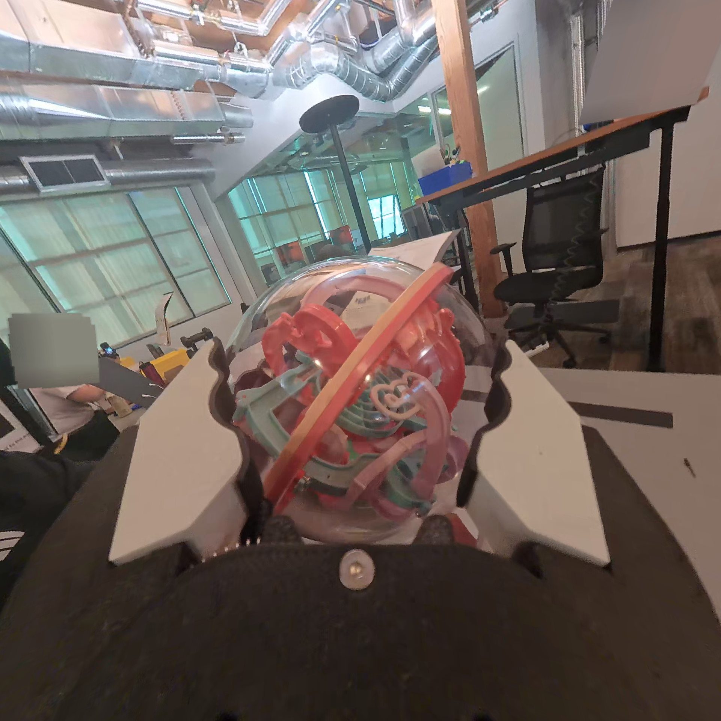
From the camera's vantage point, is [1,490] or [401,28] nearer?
[1,490]

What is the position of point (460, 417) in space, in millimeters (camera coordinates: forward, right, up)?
(135, 44, -25)

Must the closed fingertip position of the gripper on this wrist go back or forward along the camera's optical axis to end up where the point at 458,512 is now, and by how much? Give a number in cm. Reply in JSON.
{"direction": "forward", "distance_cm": 33.6}

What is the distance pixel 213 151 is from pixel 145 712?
593.4cm

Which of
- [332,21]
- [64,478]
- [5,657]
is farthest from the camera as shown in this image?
[332,21]

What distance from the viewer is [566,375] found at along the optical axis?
75.0cm

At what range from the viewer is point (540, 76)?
298.1cm

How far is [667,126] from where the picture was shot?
4.455 feet

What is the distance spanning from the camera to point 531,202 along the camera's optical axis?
7.017 ft

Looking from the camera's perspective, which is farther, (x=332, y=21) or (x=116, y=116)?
(x=332, y=21)

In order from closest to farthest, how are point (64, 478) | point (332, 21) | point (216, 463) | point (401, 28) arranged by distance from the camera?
point (216, 463), point (64, 478), point (401, 28), point (332, 21)

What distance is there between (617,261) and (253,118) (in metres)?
4.665

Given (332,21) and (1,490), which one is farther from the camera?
(332,21)

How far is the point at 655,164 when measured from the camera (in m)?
3.181

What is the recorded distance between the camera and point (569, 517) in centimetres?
6.1

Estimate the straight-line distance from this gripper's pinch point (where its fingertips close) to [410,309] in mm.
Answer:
41

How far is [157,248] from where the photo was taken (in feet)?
16.228

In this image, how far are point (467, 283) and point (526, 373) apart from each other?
2.378 metres

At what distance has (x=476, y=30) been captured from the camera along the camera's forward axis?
3.113 meters

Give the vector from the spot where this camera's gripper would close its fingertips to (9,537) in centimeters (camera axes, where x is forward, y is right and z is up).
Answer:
(18.3, -39.0, -21.1)

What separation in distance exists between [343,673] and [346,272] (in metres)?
0.136

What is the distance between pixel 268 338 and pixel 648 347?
2502 millimetres

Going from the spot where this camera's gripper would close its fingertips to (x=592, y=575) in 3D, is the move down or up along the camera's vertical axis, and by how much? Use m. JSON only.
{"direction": "down", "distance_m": 0.052}

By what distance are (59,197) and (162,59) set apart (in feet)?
9.949

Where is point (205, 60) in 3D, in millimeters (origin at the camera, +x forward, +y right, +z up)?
(2523, -1295, 2501)

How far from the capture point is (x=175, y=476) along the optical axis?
0.068 metres

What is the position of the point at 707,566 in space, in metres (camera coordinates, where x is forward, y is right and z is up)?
(0.349, 0.400, -0.237)
